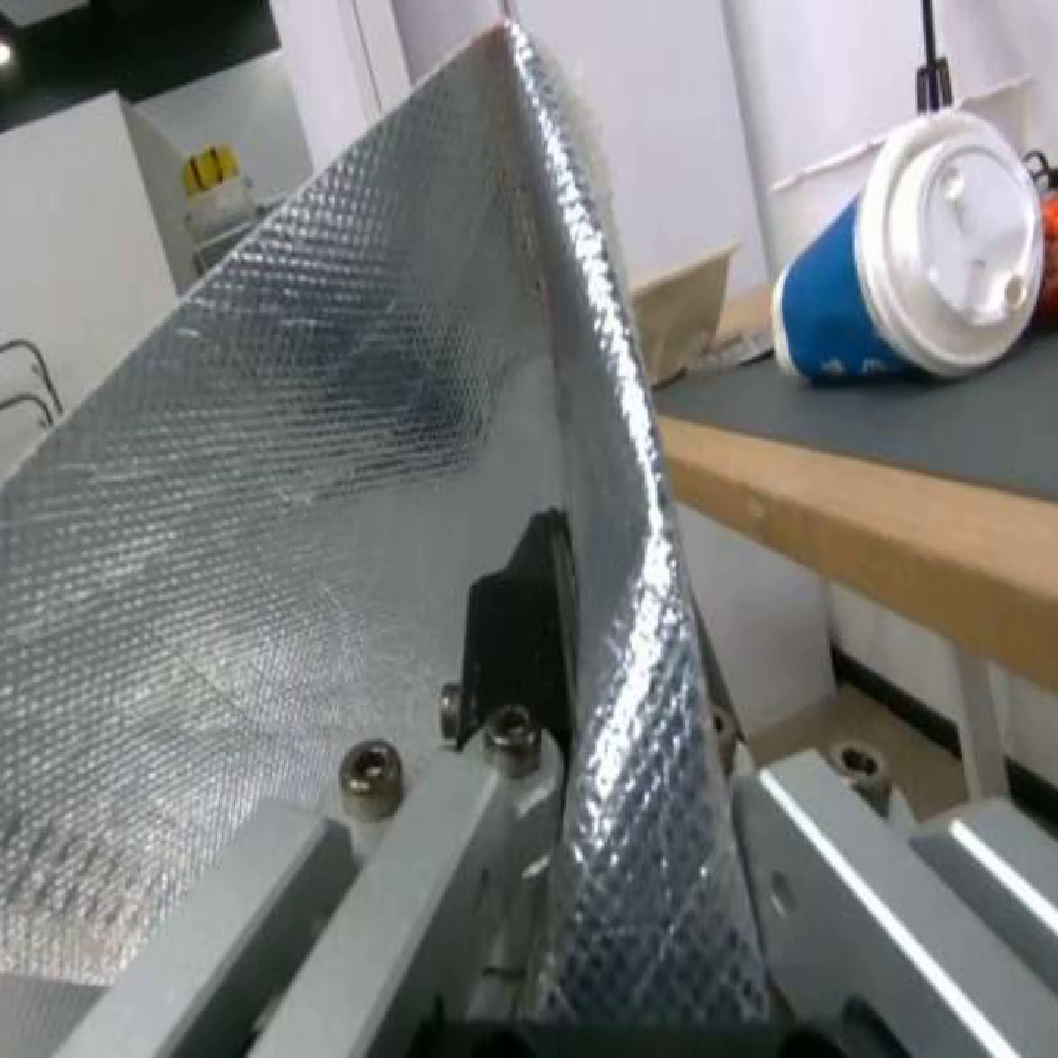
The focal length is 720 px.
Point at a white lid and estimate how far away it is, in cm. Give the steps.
Pixel: (952, 215)
Edges: (857, 243), (1042, 243)
Size in pixels = 1042 - 857 = 185 px
Actual size ≈ 8.0 cm
Depth = focal length * actual size / size in pixels = 720 * 8.0 / 185 = 31.1 cm
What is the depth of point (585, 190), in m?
0.12
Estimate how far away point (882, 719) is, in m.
1.42
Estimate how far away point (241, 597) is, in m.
0.16
